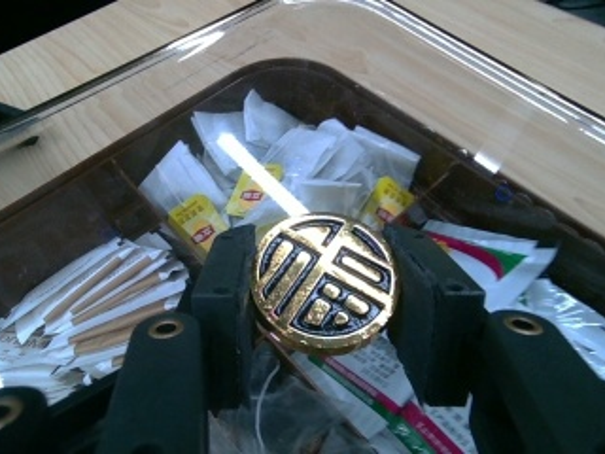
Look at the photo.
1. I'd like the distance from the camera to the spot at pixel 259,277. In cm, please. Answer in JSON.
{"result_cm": 9.1}
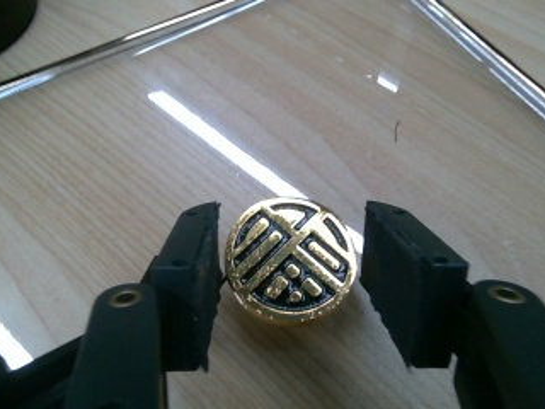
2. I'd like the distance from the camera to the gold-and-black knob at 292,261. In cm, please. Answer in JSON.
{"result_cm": 9.0}
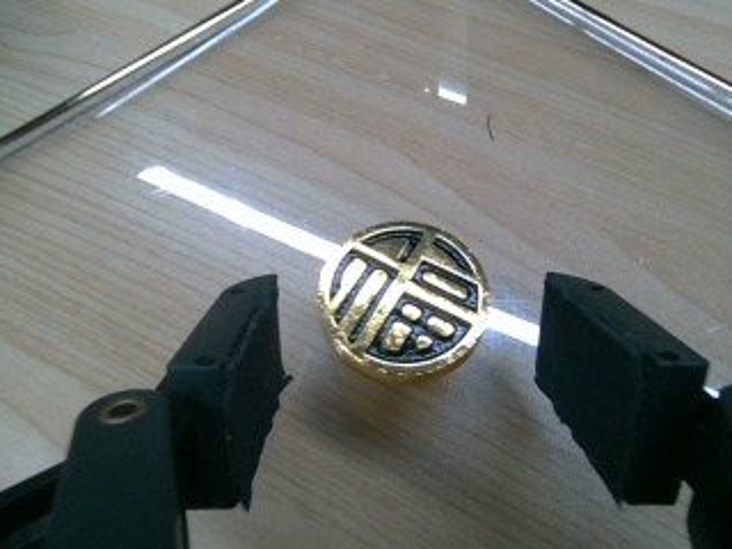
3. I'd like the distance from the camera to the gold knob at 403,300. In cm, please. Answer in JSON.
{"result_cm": 10.4}
